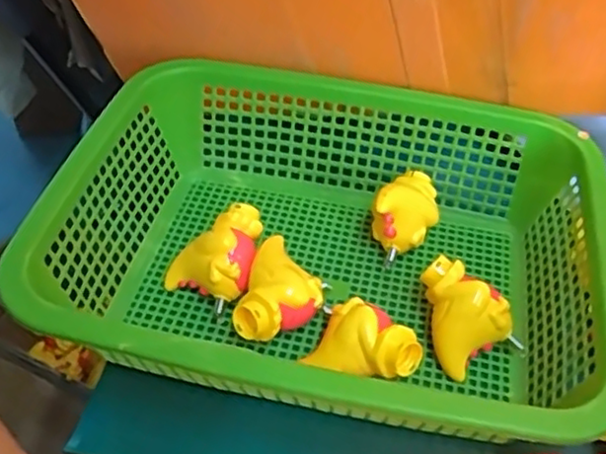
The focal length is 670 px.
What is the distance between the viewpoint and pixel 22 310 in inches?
14.24

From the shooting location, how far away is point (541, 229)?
1.629 feet

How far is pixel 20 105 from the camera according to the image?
1.164 metres

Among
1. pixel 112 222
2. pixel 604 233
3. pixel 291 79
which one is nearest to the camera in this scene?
pixel 604 233

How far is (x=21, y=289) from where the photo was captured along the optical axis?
1.207 feet

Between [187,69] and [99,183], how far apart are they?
4.65 inches

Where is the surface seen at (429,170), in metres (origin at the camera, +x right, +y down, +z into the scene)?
(0.101, -0.045, 0.532)

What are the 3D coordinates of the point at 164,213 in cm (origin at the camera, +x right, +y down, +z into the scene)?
(-10.9, -1.1, 53.6)

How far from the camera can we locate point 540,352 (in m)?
0.435

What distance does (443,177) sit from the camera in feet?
1.747

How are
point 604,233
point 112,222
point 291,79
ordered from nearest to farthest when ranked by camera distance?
point 604,233, point 112,222, point 291,79

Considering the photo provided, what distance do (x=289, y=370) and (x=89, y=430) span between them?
167 mm

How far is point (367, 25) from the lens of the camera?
0.500 meters

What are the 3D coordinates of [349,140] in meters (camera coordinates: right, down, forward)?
(0.037, -0.069, 0.534)

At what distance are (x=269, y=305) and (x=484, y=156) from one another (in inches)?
8.36

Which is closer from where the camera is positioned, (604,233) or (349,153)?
(604,233)

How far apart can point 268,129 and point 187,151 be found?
0.069 meters

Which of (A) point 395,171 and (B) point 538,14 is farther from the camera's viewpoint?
(A) point 395,171

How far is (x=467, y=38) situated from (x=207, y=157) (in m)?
0.227

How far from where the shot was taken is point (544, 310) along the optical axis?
0.454 meters

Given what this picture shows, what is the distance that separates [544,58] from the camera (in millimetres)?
482

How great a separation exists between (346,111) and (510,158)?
13.1 centimetres

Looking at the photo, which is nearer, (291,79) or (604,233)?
(604,233)
